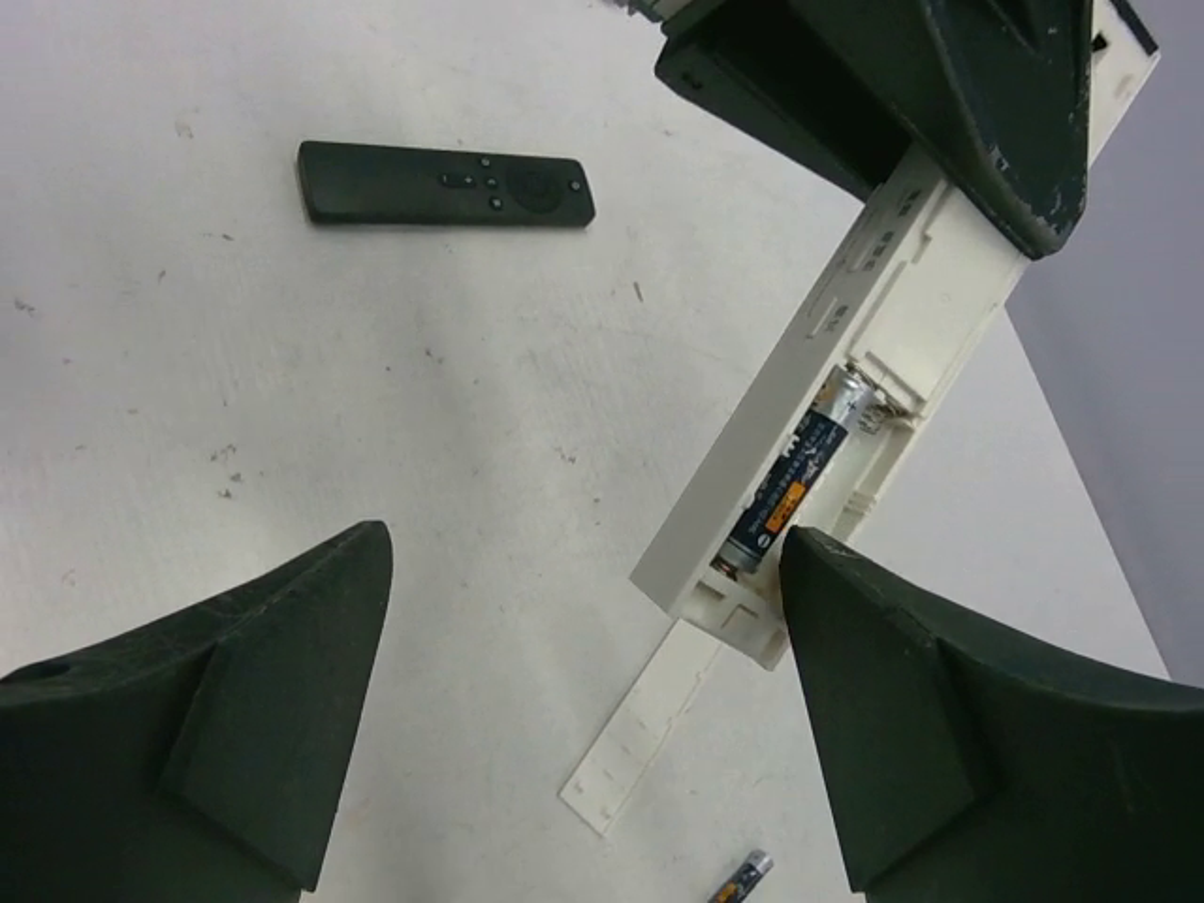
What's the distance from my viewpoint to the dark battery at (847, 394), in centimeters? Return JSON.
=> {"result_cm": 14.0}
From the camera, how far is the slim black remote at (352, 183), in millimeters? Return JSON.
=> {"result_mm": 341}
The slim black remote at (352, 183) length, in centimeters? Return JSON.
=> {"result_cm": 14.9}
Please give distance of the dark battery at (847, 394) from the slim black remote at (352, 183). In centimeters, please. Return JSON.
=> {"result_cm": 28.1}
